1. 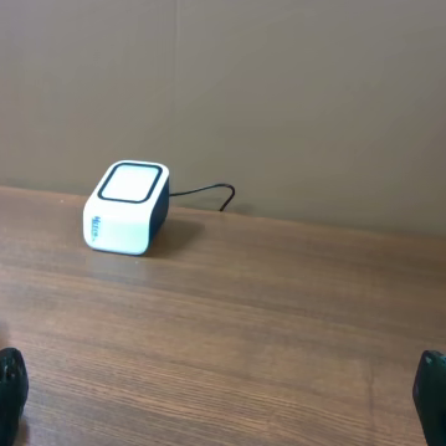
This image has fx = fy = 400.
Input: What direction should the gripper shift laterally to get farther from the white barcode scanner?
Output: right
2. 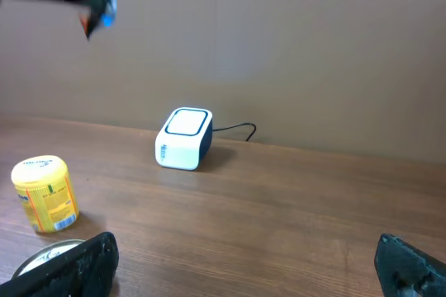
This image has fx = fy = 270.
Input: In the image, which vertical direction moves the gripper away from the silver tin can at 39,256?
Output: up
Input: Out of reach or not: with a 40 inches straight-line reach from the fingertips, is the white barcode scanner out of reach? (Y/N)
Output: N
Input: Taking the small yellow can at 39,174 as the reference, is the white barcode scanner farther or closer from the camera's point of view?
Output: farther
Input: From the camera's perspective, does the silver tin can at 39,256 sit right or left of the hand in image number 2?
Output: left
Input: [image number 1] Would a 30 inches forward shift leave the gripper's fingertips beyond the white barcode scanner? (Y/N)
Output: Y
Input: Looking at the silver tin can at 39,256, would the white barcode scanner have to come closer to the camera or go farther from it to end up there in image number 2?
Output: closer
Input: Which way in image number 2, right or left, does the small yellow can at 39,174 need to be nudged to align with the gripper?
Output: right
